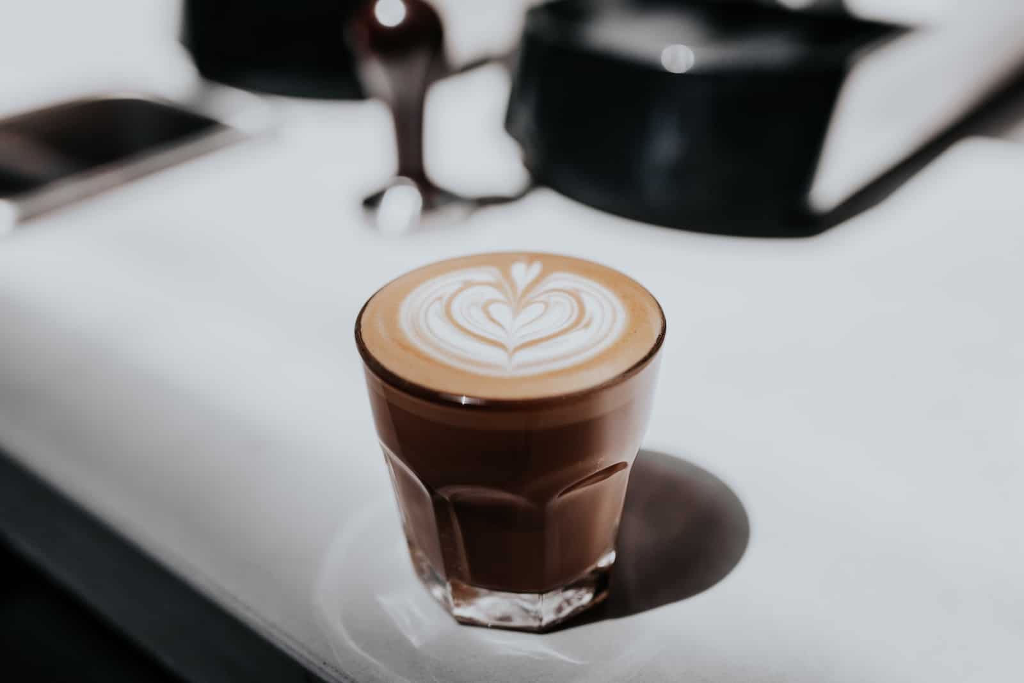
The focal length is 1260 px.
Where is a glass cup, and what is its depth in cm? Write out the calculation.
Pixel: (512, 488)
Endpoints: (389, 467), (619, 510)
Size in pixels = √((619 − 389)² + (510 − 467)²) = 234 px
Physical size ≈ 5.9 cm
Distance = focal length × physical size / size in pixels = 1260 × 5.9 / 234 = 31.8 cm
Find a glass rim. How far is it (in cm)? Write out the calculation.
Pixel: (496, 401)
Endpoints: (374, 374), (653, 358)
Size in pixels = √((653 − 374)² + (374 − 358)²) = 279 px
Physical size ≈ 6.5 cm
Distance = focal length × physical size / size in pixels = 1260 × 6.5 / 279 = 29.4 cm
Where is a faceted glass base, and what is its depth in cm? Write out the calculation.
Pixel: (515, 602)
Endpoints: (431, 594), (603, 598)
Size in pixels = √((603 − 431)² + (598 − 594)²) = 172 px
Physical size ≈ 4.6 cm
Distance = focal length × physical size / size in pixels = 1260 × 4.6 / 172 = 33.7 cm
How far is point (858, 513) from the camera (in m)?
0.363
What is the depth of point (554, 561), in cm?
32.8
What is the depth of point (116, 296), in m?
0.473
